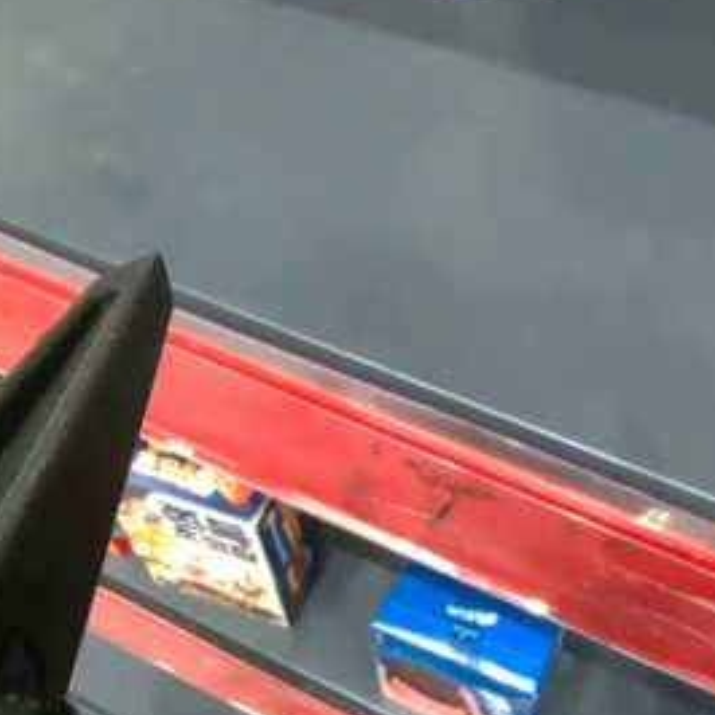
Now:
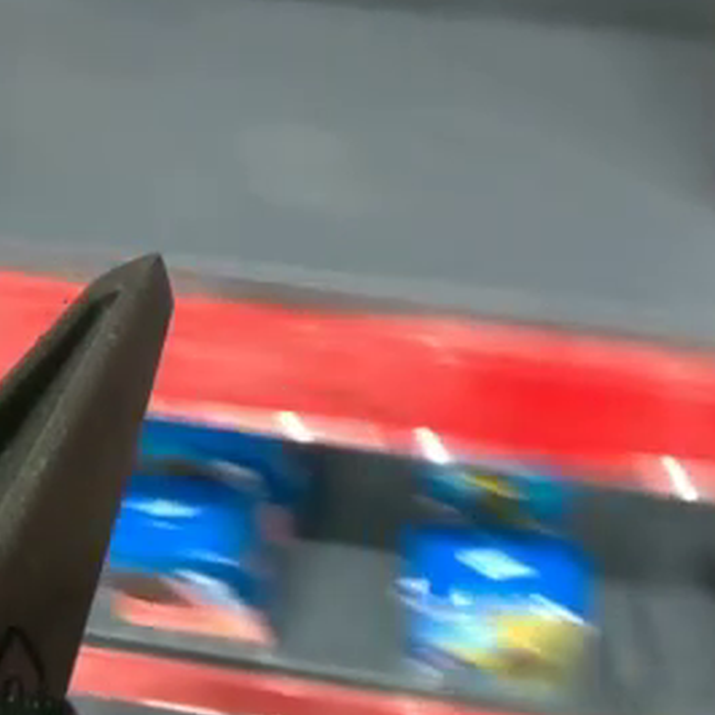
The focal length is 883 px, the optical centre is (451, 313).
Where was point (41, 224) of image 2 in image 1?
[594, 413]
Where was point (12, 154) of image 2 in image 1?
[550, 309]
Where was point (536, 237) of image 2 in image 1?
out of view
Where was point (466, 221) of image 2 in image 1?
out of view
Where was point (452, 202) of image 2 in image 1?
out of view
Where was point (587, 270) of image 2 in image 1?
out of view
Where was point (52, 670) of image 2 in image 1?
on the gripper
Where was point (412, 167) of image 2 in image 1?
out of view
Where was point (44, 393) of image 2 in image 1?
on the gripper
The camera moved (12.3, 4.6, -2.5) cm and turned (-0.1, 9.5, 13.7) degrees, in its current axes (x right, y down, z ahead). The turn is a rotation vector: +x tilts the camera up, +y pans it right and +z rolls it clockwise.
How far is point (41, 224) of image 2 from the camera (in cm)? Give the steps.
Same point in image 1: (594, 413)
Lens distortion: small
Without the rotation = (594, 413) rotated by (0.1, -9.5, -13.7) degrees = (467, 391)
Parallax in x = 467 - 41 = 426 px
Pixels from centre = 467 - 451 = 16 px
Depth = (focal length × move right - pixels from centre × move ahead) / parallax = (883 × 12.3 - 16 × (-2.5)) / 426 = (10860.9 - (-40)) / 426 = 10900.9 / 426 = 25.6 cm
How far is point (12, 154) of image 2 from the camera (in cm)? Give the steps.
Same point in image 1: (550, 309)
Lens distortion: small
Without the rotation = (550, 309) rotated by (0.1, -9.5, -13.7) degrees = (401, 302)
Parallax in x = 401 - 12 = 389 px
Pixels from centre = 401 - 451 = -50 px
Depth = (focal length × move right - pixels from centre × move ahead) / parallax = (883 × 12.3 - (-50) × (-2.5)) / 389 = (10860.9 - 125) / 389 = 10735.9 / 389 = 27.6 cm
